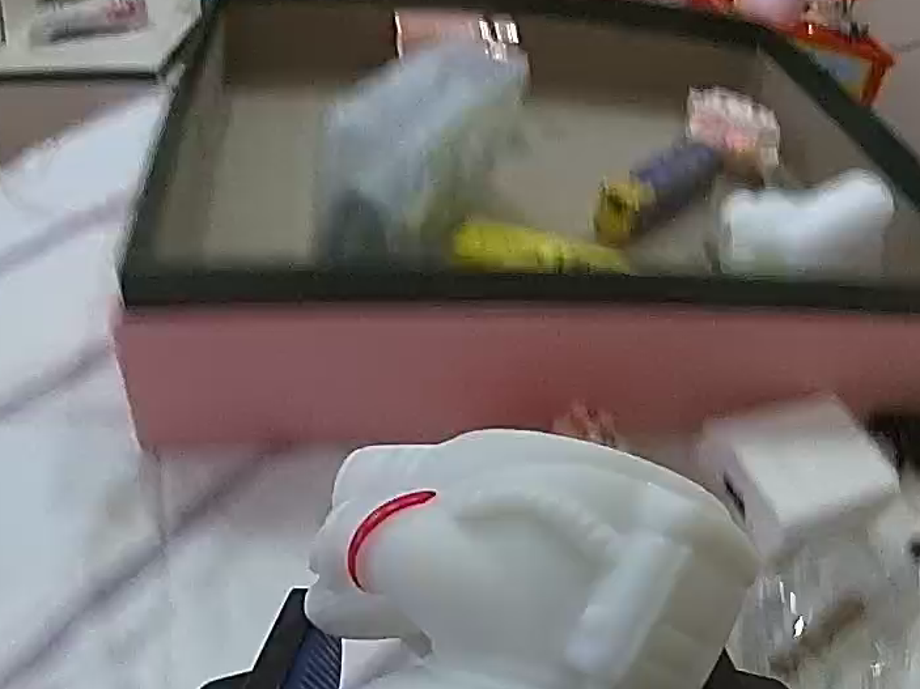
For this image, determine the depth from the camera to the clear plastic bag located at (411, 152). 214 millimetres
